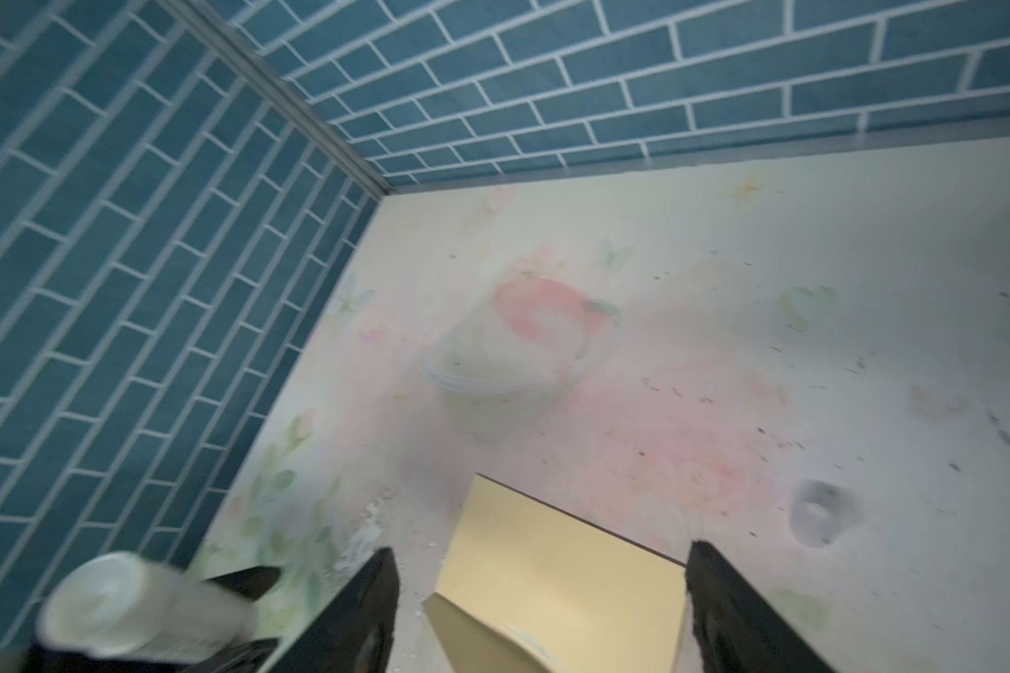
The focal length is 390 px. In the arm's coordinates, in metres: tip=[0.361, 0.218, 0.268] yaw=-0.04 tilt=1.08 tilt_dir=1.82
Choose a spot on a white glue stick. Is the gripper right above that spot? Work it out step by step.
White glue stick: at (128, 608)
Where the gripper would land: (700, 583)
Offset right in the picture ≈ -0.126 m
Offset up in the picture ≈ -0.008 m
Picture right, in the arm's axes = (cos(yaw), sin(yaw)) = (cos(-0.04), sin(-0.04)) = (0.999, -0.040)
Picture up, in the arm's axes = (-sin(yaw), cos(yaw)) = (0.040, 0.999)
Move = offset right * picture right + offset up * picture up = -0.126 * (0.999, -0.040) + (-0.008) * (0.040, 0.999) = (-0.126, -0.003) m
Goal = tip + move = (0.361, 0.218) + (-0.126, -0.003) = (0.235, 0.215) m
Length of the move = sqrt((-0.126)^2 + (-0.003)^2) = 0.126 m
Lined up (within 0.02 m)? 0.126 >= 0.02, so no
